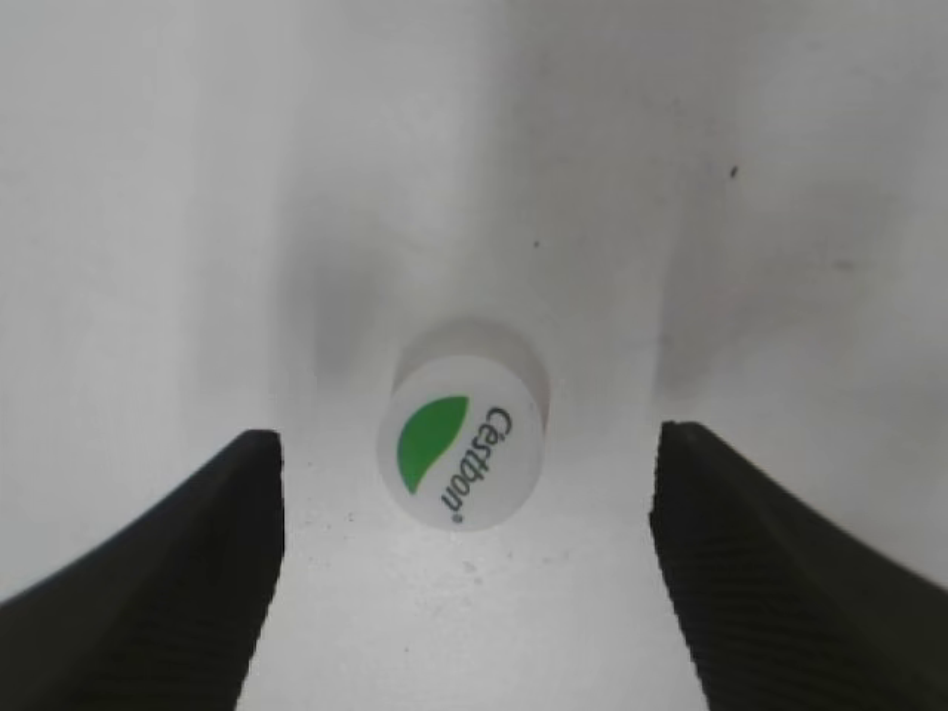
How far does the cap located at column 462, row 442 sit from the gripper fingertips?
That's about 1.2 centimeters.
